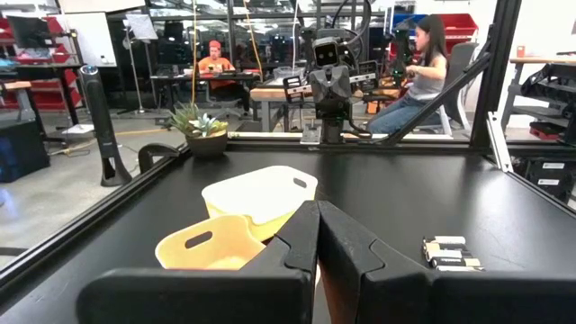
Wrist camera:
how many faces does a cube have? a cube has six faces.
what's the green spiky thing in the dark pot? a potted plant
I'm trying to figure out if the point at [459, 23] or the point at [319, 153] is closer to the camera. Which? the point at [319, 153]
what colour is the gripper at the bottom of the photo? black
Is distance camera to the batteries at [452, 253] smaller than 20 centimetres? no
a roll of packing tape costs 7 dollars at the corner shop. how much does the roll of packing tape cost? 7 dollars
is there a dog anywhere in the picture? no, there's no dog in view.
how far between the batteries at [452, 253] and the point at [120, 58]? approximately 427 centimetres
